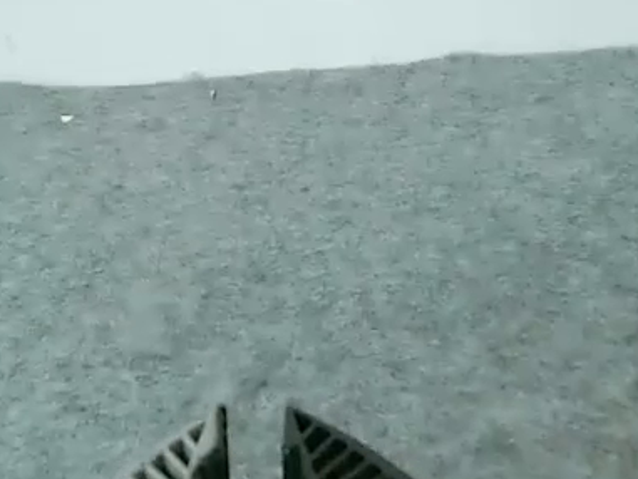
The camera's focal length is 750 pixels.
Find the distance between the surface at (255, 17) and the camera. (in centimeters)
About 45.7cm
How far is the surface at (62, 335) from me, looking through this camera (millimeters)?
About 289mm
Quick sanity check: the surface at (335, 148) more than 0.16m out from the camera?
Yes
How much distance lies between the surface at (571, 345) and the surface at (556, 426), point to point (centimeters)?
About 3.0cm
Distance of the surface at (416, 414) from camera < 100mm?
No
